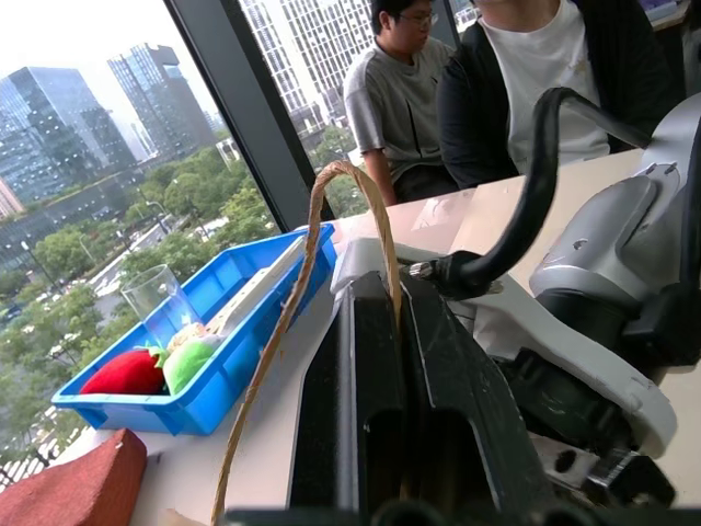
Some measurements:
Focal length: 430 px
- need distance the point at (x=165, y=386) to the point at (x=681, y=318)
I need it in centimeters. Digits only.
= 47.2
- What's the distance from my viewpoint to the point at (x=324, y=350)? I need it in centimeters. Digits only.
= 7.1
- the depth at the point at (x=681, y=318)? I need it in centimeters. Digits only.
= 14.3
